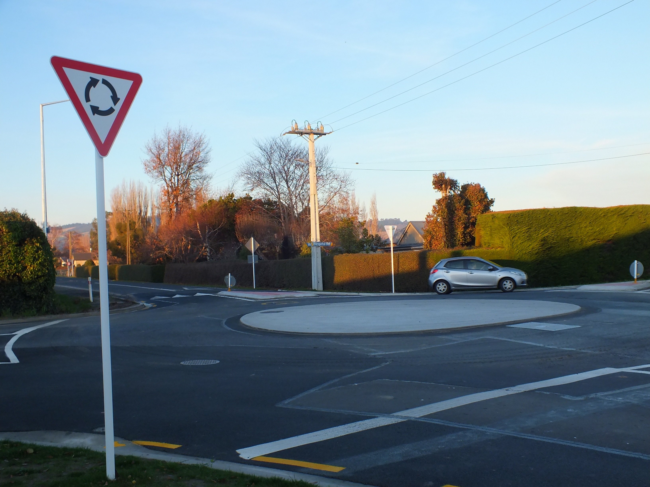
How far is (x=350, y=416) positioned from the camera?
6035mm

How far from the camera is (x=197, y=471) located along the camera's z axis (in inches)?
170

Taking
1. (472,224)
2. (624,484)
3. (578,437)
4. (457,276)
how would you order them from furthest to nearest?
(472,224) → (457,276) → (578,437) → (624,484)

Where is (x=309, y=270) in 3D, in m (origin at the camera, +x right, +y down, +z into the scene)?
(-0.98, 1.71, 34.25)

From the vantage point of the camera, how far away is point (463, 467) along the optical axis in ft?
14.6

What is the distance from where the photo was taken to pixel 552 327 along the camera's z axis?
1138 centimetres

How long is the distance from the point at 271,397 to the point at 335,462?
2.48m

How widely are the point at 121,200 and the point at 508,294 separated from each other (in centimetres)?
6221

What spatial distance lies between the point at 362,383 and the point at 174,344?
19.3 ft

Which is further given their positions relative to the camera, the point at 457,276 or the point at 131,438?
the point at 457,276

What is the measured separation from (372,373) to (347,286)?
23599 millimetres

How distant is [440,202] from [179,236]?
27.1m

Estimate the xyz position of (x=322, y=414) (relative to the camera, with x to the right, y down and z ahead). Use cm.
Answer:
(-3, 196, 615)

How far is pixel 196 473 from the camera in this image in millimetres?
4273

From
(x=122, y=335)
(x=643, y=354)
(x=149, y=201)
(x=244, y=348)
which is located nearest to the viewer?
(x=643, y=354)

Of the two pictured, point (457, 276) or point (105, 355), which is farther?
point (457, 276)

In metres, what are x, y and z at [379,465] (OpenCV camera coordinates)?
(0.47, 1.89, 4.58)

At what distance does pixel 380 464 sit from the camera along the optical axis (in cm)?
460

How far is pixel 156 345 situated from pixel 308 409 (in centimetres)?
662

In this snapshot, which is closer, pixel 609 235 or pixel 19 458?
pixel 19 458

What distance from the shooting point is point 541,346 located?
9.62m

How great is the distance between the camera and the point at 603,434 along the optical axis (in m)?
5.12

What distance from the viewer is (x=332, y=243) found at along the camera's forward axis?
1761 inches
